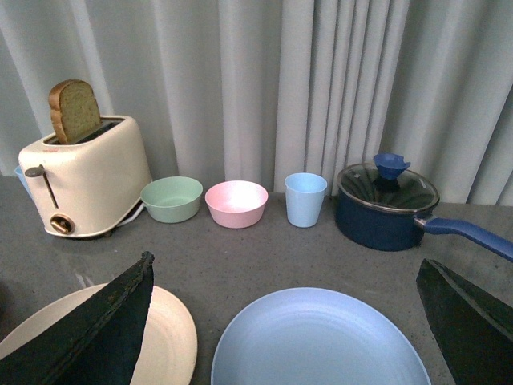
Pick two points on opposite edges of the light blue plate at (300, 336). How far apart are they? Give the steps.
Real size ≈ 20.7 cm
Edge pixels: (222, 336), (404, 336)
Size in the image = 404 − 222 = 182 px
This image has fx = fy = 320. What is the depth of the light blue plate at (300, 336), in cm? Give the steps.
Distance = focal length × real size ÷ size in the image = 320 × 20.7 ÷ 182 = 36.4 cm
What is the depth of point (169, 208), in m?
0.570
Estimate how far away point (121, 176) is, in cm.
57.0
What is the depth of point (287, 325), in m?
0.398
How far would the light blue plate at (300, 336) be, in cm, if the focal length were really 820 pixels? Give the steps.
Distance = focal length × real size ÷ size in the image = 820 × 20.7 ÷ 182 = 93.3 cm
